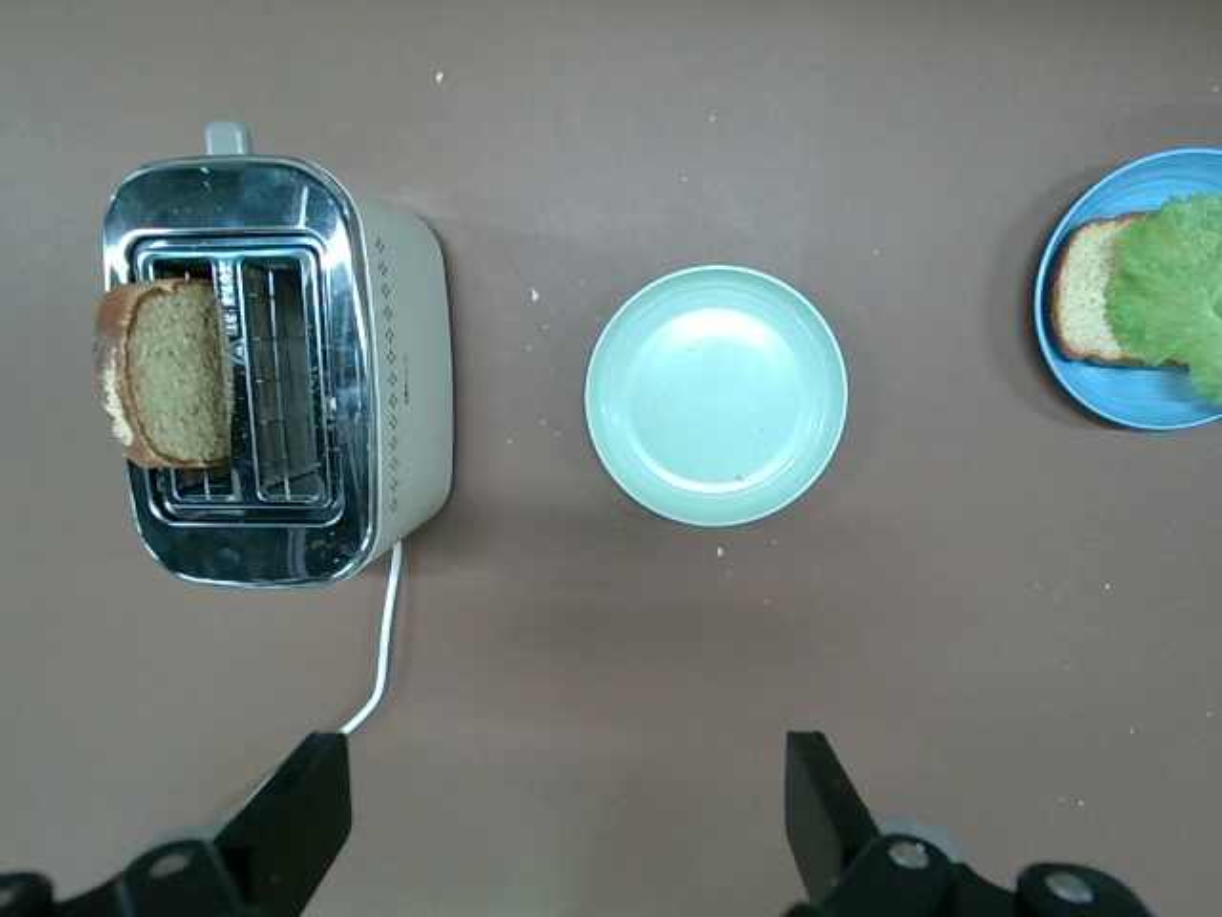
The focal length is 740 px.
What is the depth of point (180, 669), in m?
0.655
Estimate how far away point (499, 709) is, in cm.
64.3
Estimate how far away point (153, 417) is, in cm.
39.4
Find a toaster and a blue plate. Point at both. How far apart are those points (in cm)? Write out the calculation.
Toaster: at (392, 365), depth ~ 45.3 cm
Blue plate: at (1127, 400), depth ~ 56.1 cm
Offset in the image plane ~ 52.8 cm
Depth offset = 56.1 - 45.3 = 10.8 cm
Straight-line distance = sqrt(offset in the image plane**2 + depth offset**2) = sqrt(52.8**2 + 10.8**2) = 53.9 cm
